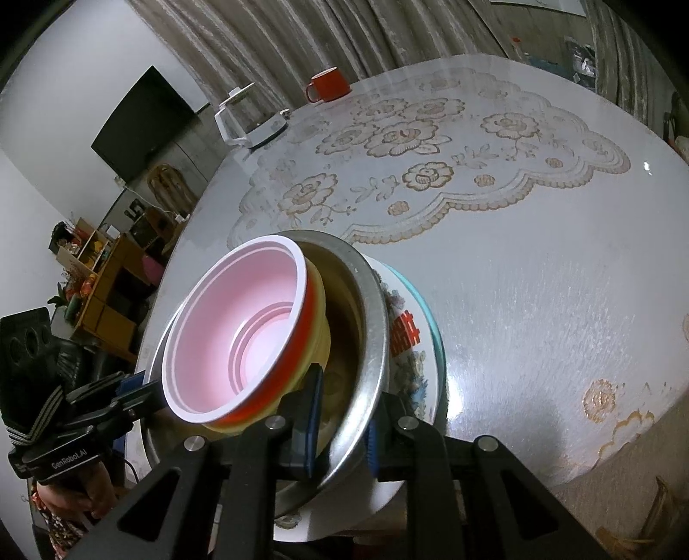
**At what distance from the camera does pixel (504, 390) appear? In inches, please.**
5.0 in

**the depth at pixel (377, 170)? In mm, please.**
290 mm

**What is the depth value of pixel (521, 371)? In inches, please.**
5.0 in

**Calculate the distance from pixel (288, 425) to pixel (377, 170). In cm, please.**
29.7 cm

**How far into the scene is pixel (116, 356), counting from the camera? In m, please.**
1.832 m

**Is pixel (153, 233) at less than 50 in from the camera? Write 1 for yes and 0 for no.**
0

